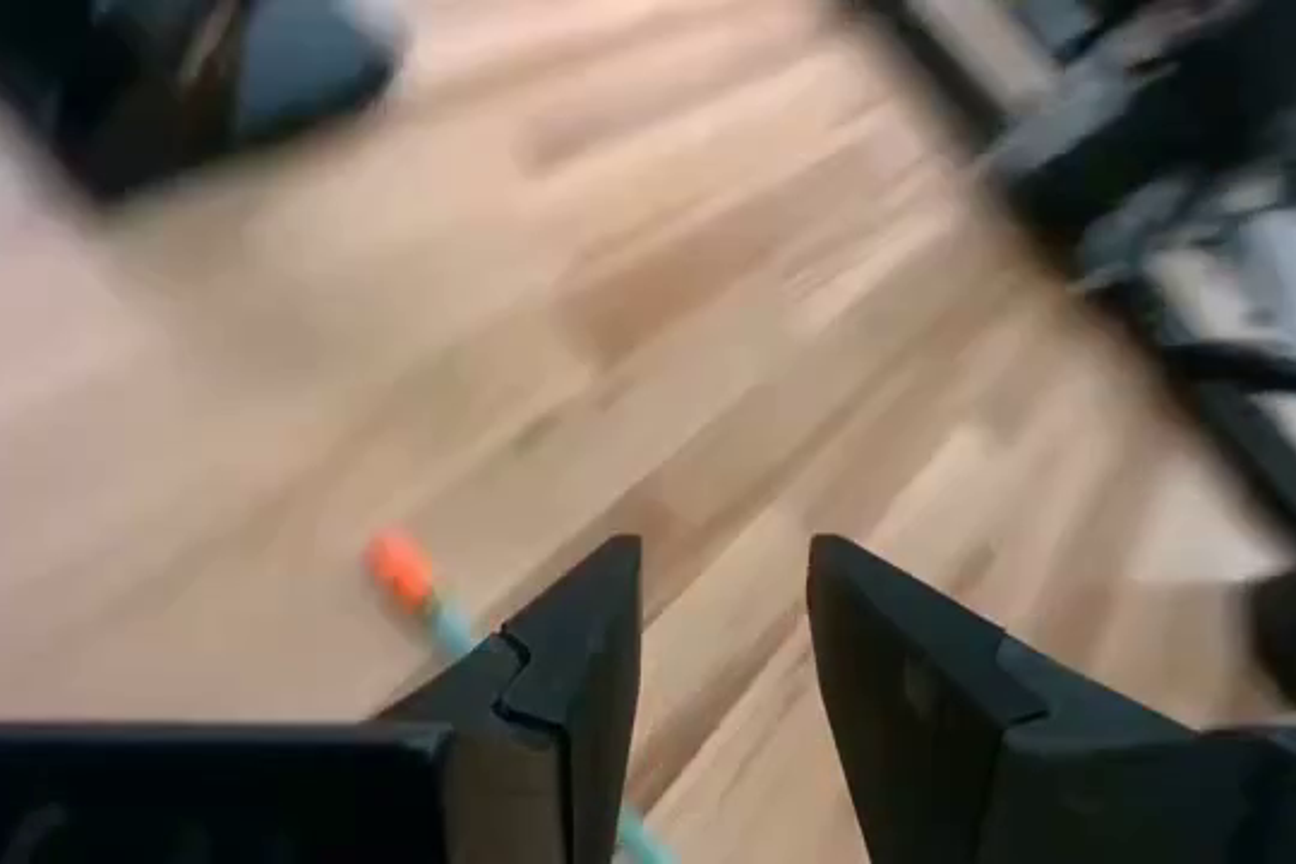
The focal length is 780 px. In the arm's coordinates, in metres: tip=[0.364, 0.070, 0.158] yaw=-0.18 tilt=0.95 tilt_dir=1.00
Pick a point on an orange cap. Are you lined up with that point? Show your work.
Orange cap: pixel (399, 560)
Spot straight below the gripper: (444, 734)
Gap right in the image ≈ -0.023 m
Gap up in the image ≈ 0.055 m
Image right, in the arm's axes = (cos(yaw), sin(yaw)) = (cos(-0.18), sin(-0.18)) = (0.984, -0.179)
Image up, in the arm's axes = (-sin(yaw), cos(yaw)) = (0.179, 0.984)
Move = gap right × image right + gap up × image up = -0.023 × (0.984, -0.179) + 0.055 × (0.179, 0.984) = (-0.013, 0.058) m
Goal = tip + move = (0.364, 0.070) + (-0.013, 0.058) = (0.351, 0.128) m
Distance to move = √((-0.013)² + 0.058²) = 0.059 m
Lined up (within 0.02 m)? 0.059 ≥ 0.02, so no
